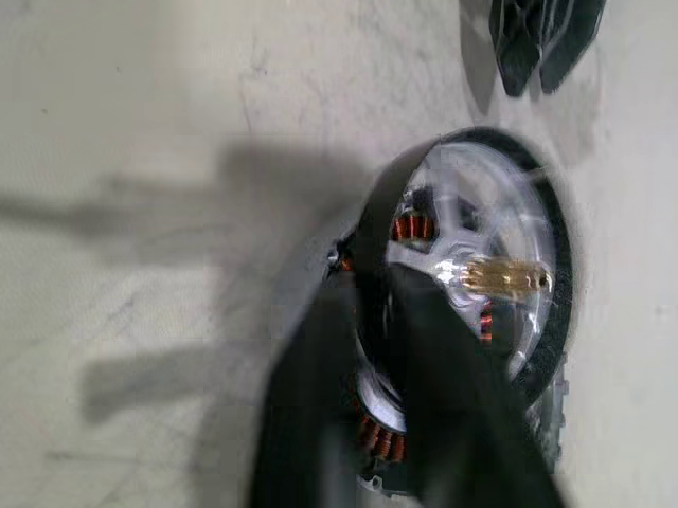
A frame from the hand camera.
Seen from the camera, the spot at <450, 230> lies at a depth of 0.13 m.
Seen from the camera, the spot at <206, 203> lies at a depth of 0.13 m.
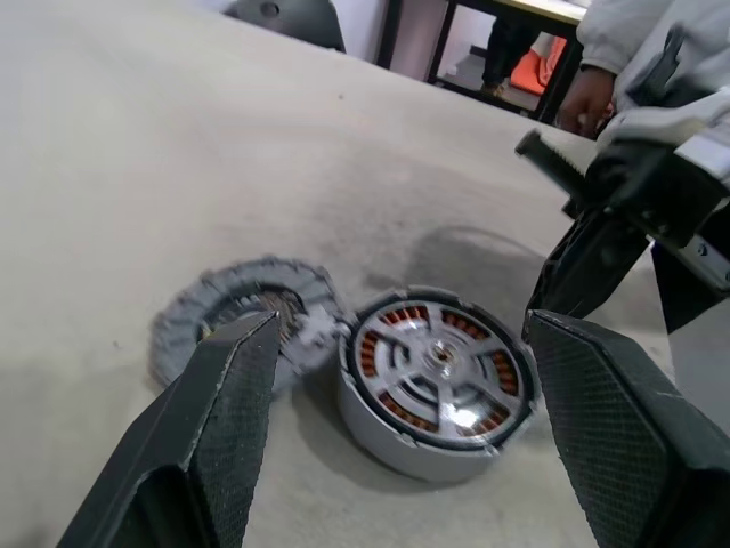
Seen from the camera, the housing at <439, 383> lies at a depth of 0.17 m.
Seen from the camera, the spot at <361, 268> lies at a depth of 0.26 m.
